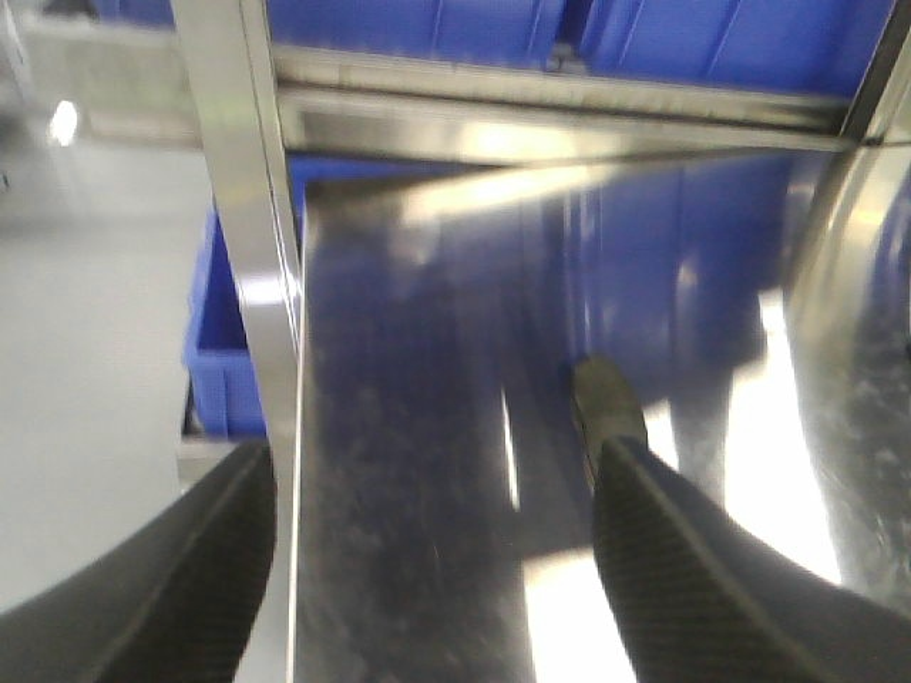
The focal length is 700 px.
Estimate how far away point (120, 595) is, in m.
0.072
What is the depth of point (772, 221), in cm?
59.4
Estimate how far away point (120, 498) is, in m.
1.242
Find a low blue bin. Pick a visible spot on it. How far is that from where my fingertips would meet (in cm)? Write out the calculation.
Where the fingertips would meet: pixel (439, 485), depth ≈ 12.0 cm
Low blue bin: pixel (794, 46), depth ≈ 72.6 cm
Ahead = object depth - fingertip depth = 72.6 - 12.0 = 60.6 cm
Right of the fingertips ≈ 36.6 cm
Down from the fingertips ≈ -30.1 cm
Total distance = sqrt(ahead^2 + right^2 + down^2) = sqrt(60.6^2 + 36.6^2 + (-30.1)^2) = 76.9 cm
